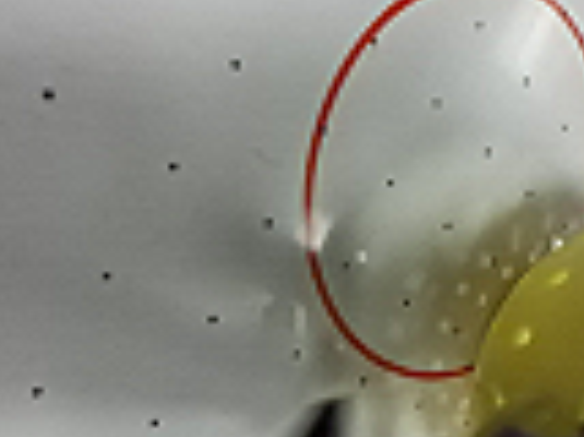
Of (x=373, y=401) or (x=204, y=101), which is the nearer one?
(x=204, y=101)

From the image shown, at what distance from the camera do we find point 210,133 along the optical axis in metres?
0.11

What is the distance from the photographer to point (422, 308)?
0.481 ft

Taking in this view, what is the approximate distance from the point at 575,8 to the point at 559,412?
126 millimetres

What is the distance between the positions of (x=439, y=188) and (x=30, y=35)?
0.10 m

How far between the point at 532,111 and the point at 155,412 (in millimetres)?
137

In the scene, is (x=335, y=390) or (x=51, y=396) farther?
(x=335, y=390)

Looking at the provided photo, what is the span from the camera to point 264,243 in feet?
0.40

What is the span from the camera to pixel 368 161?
0.13 meters

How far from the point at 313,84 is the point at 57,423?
92mm

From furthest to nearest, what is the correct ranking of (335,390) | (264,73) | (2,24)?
(335,390) → (264,73) → (2,24)

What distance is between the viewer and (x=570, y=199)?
166mm

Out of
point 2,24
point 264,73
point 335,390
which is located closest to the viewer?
point 2,24

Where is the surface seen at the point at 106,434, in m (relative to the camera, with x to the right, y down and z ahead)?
(-0.040, 0.047, 0.115)

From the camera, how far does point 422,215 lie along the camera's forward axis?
0.14 metres

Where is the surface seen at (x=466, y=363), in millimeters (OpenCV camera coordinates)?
(58, 48, 159)

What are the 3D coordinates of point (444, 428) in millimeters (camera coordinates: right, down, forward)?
(51, 70, 161)

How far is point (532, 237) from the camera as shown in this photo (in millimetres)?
162

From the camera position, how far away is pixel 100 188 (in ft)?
0.34

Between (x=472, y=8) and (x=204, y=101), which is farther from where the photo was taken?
(x=472, y=8)

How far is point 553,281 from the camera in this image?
0.12m

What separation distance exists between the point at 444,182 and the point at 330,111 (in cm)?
4.3

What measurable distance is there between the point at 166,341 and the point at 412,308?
7.0 centimetres
